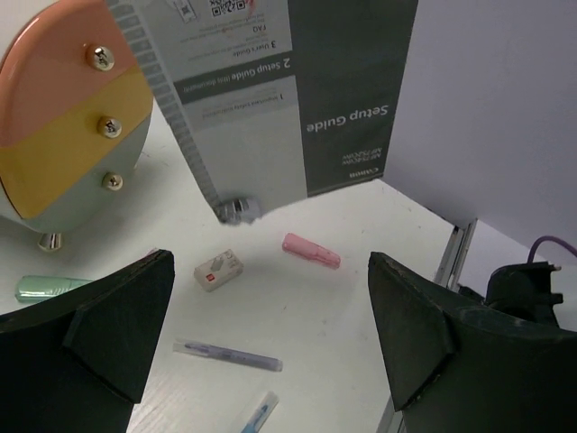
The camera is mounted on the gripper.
<question>Tell me if the point at column 331, row 91 is farther away than the point at column 206, row 53. Yes or no?</question>
<answer>yes</answer>
<question>Please tell me the depth of the point at column 96, row 22 as seen from the camera. Tell me briefly.</question>
<answer>The camera is 0.301 m from the point at column 96, row 22.</answer>
<question>Out of the point at column 302, row 118 and the point at column 364, row 297, which one is the farther away? Tell me briefly.</question>
<answer>The point at column 364, row 297.</answer>
